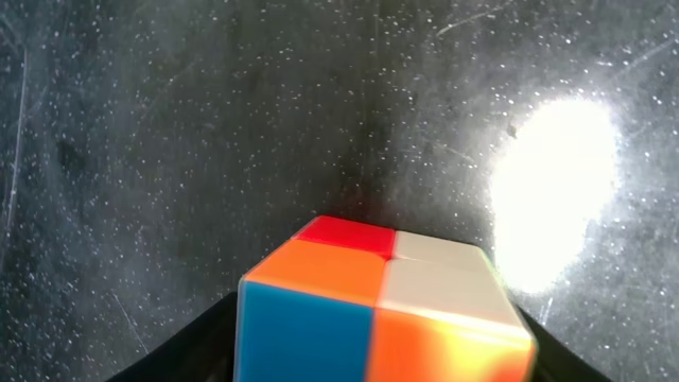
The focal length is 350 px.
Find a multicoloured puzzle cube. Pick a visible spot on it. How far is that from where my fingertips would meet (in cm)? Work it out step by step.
Where the fingertips would meet: pixel (338, 317), depth ~ 9.7 cm
Multicoloured puzzle cube: pixel (373, 302), depth ~ 6.2 cm
Forward = object depth - fingertip depth = 6.2 - 9.7 = -3.5 cm
Right of the fingertips ~ 0.6 cm
Down from the fingertips ~ -1.5 cm
Total distance = sqrt(forward**2 + right**2 + down**2) = sqrt((-3.5)**2 + 0.6**2 + (-1.5)**2) = 3.9 cm
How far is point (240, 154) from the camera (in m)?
0.12
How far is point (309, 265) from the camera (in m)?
0.07
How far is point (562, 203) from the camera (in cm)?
9.5
